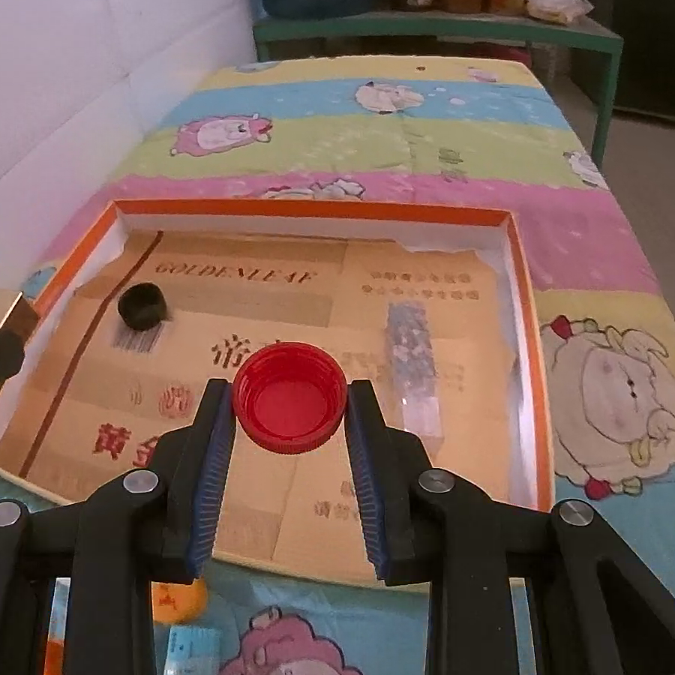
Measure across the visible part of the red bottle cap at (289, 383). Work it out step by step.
Actual span ≈ 3.0 cm
Opposite edges: (289, 342), (289, 454)
Span in pixels = 454 - 342 = 112 px
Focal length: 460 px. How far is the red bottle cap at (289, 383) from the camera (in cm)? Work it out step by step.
Distance from the camera = focal length × actual span / span in pixels = 460 × 3.0 / 112 = 12.3 cm
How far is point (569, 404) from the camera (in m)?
0.206
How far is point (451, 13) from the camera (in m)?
0.832
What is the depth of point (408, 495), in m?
0.072
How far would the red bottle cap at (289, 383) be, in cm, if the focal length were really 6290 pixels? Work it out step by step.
Distance from the camera = focal length × actual span / span in pixels = 6290 × 3.0 / 112 = 168.5 cm
